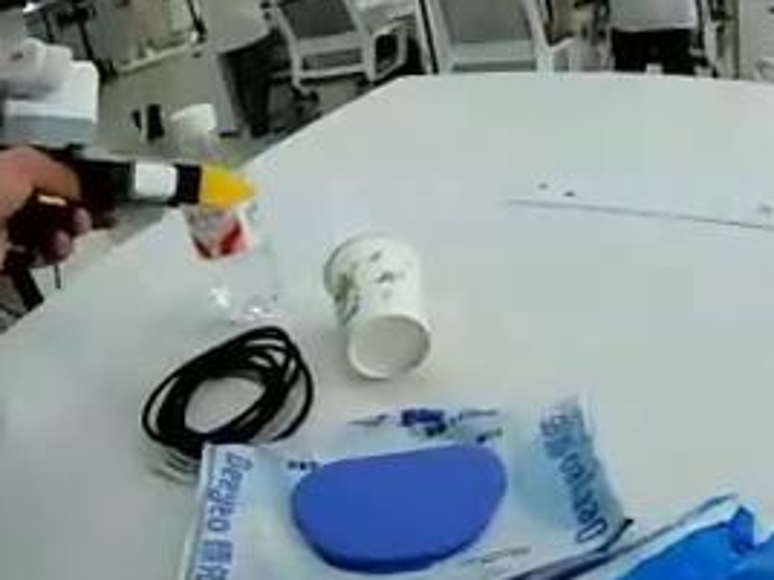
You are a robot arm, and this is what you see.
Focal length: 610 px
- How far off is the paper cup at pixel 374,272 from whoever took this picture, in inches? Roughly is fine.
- 15 in
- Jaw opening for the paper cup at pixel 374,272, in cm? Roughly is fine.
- 6 cm
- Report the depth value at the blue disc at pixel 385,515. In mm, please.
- 289 mm
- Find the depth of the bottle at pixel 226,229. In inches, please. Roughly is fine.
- 17 in
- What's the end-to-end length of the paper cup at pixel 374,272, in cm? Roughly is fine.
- 9 cm
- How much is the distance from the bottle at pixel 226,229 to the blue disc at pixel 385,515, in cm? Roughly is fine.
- 25 cm
